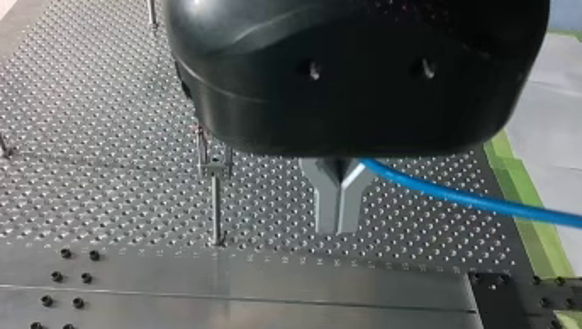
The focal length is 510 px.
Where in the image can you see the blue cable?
[482, 202]

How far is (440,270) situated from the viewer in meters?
0.592

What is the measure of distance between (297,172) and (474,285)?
0.263 metres

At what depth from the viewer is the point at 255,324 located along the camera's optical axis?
0.518 meters

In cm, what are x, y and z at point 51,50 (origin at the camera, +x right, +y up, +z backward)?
(-38.8, 18.5, -85.6)

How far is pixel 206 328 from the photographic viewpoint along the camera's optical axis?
510 mm

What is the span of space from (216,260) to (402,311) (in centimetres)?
21.2

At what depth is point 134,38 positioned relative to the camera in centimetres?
90.7

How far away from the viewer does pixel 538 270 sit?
0.608 metres

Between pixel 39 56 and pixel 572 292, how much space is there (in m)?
0.829

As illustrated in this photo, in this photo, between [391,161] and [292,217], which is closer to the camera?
[292,217]

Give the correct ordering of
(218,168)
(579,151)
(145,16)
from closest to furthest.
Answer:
(218,168) → (579,151) → (145,16)

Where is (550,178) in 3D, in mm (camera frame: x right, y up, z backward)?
(377, -21, -747)

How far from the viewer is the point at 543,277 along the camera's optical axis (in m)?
0.599

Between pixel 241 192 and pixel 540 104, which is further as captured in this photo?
pixel 540 104

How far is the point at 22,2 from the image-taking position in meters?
0.963

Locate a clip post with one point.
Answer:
(212, 184)

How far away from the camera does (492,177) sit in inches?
28.52

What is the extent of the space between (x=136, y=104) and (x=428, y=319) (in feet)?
1.662
